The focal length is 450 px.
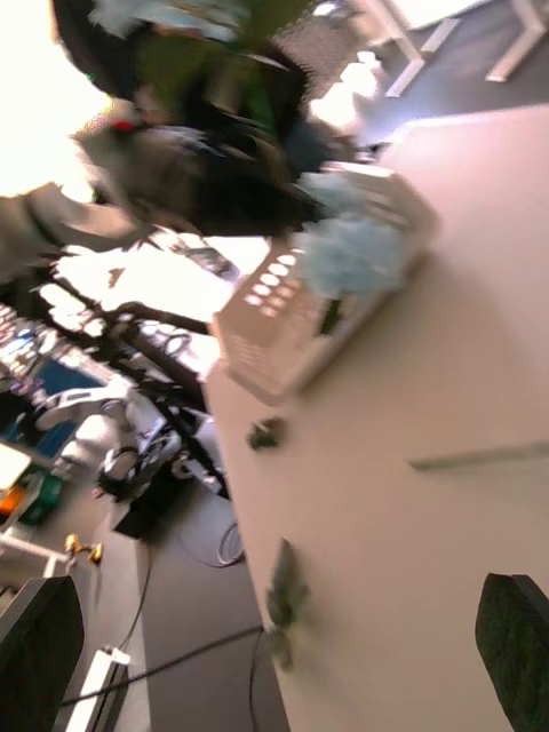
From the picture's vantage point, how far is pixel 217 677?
1.599 m

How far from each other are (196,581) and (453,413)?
1.862 m

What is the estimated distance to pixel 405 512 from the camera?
1.466ft

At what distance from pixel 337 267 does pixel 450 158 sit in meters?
0.334

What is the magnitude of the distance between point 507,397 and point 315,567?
272 mm

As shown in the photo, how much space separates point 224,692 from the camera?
60.64 inches

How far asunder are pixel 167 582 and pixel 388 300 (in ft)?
6.635

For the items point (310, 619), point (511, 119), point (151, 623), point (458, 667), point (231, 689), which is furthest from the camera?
point (151, 623)

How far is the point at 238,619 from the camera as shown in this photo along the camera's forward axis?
1.677 m

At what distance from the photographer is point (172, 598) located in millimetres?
2085

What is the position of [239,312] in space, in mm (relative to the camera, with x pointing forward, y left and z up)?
(880, 56, 107)

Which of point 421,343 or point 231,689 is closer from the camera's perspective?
point 421,343

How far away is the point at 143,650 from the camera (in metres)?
2.043

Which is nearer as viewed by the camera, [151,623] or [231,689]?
[231,689]

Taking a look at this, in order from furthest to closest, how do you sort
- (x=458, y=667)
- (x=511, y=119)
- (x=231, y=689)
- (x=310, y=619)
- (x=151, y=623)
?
(x=151, y=623) → (x=231, y=689) → (x=511, y=119) → (x=310, y=619) → (x=458, y=667)

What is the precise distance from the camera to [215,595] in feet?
6.097

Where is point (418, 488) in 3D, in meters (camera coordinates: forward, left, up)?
(0.451, -0.150, -0.122)

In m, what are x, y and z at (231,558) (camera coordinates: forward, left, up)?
(1.899, 0.156, -0.811)

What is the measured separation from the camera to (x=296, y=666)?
1.476 feet

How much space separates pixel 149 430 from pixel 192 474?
2.079ft

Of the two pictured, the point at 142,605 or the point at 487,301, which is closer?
the point at 487,301

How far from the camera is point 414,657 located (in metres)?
0.368

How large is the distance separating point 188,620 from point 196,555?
28.5cm
